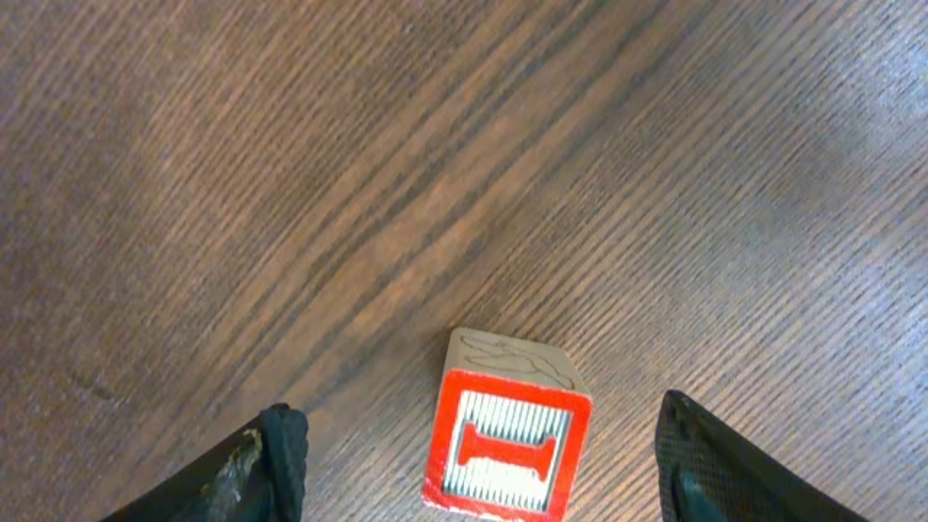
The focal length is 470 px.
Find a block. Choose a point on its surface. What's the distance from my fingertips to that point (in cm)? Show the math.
Where the fingertips would meet: pixel (459, 428), depth: about 9.5 cm
Block: pixel (514, 411), depth: about 9.3 cm
Forward = object depth - fingertip depth = 9.3 - 9.5 = -0.2 cm
Right of the fingertips: about 1.1 cm
Down from the fingertips: about -0.4 cm
Straight-line distance = sqrt(forward^2 + right^2 + down^2) = sqrt((-0.2)^2 + 1.1^2 + (-0.4)^2) = 1.2 cm
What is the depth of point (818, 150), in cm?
11.2
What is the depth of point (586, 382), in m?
0.122
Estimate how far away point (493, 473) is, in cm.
9.5
